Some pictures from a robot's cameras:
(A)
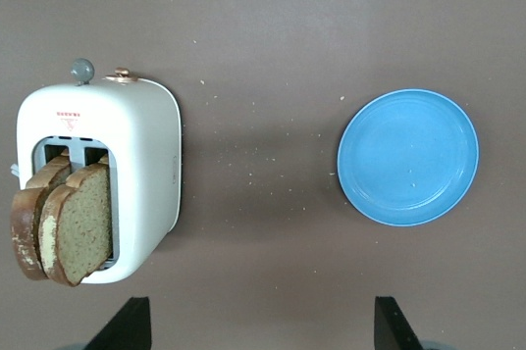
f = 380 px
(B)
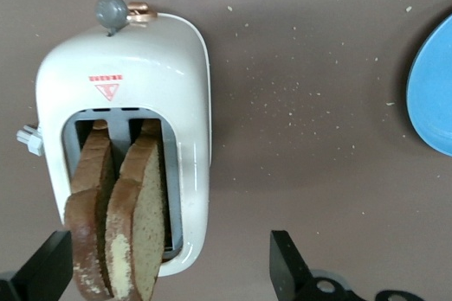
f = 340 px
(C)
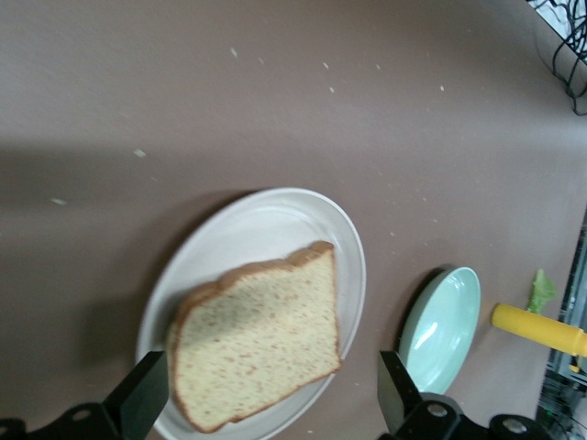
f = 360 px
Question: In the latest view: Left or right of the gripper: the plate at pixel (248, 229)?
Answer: Left, no doubt.

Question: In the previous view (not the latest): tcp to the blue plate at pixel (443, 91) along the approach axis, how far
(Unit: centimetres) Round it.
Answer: 23 centimetres in the pointing direction.

